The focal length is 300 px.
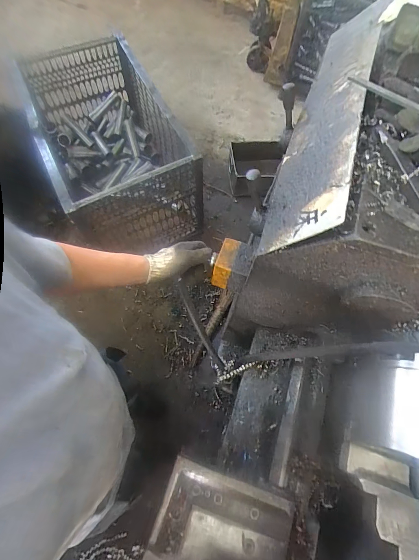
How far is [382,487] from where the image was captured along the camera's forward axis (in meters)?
0.36

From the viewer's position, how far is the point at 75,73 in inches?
51.48

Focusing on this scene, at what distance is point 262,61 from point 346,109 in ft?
6.82

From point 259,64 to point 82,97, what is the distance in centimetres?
136.6

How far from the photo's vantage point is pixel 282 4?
5.983ft

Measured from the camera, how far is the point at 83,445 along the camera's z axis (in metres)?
0.30

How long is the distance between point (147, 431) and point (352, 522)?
3.137 feet

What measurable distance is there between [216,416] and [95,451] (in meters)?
1.07

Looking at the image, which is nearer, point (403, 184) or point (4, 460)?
point (4, 460)

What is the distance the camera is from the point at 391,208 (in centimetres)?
34.0

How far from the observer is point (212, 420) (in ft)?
4.26

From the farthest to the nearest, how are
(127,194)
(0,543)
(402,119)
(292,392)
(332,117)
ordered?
(127,194), (292,392), (332,117), (402,119), (0,543)

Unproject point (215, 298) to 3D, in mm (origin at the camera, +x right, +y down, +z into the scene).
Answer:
(29, 94, 1470)

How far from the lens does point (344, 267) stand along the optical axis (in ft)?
1.27

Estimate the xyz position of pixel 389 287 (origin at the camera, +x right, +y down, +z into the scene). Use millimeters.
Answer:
(232, 10, 380)

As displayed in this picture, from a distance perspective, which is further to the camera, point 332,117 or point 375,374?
point 332,117

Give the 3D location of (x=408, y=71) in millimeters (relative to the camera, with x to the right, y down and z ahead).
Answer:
(276, -288, 409)

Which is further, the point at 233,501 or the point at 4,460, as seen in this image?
the point at 233,501

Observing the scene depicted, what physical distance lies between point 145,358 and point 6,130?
1106 millimetres

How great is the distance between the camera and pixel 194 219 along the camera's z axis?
1.32 meters

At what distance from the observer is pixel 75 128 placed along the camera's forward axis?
4.700 feet

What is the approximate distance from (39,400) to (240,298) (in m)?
0.40

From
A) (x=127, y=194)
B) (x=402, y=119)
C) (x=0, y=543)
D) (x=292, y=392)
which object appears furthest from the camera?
(x=127, y=194)
